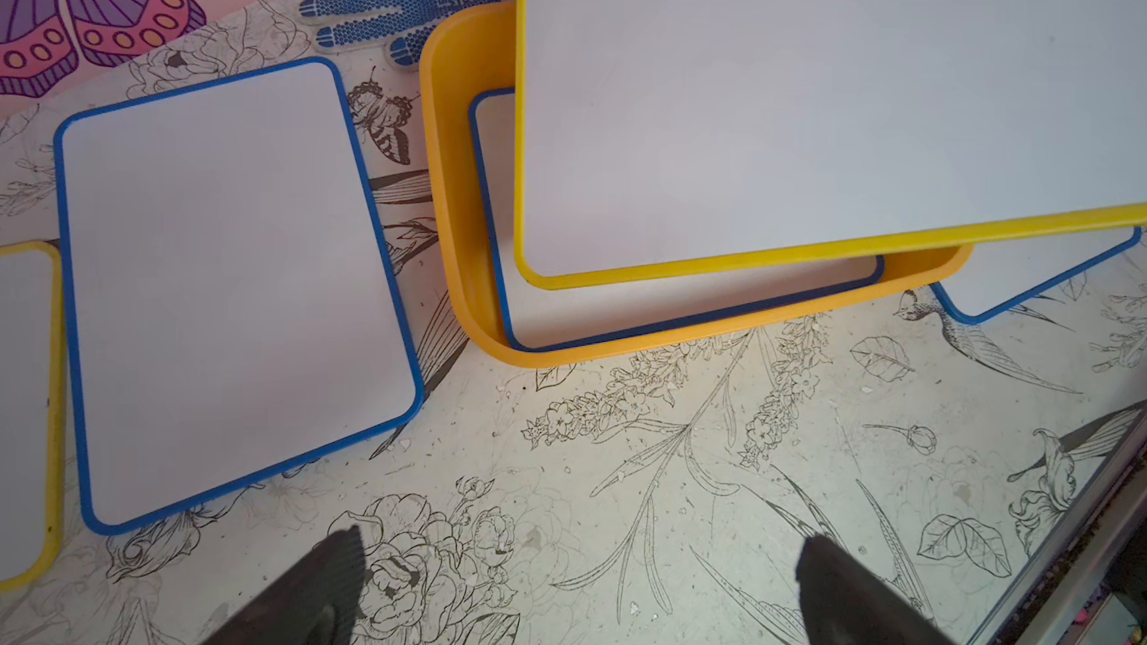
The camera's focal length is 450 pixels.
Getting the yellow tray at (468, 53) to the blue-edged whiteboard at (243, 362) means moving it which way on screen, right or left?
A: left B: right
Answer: A
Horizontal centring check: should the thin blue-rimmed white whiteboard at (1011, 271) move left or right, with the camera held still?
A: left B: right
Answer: A
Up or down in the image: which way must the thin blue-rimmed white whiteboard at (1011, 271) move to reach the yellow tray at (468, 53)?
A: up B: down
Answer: A
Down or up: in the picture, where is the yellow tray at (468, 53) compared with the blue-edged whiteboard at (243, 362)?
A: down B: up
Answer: B
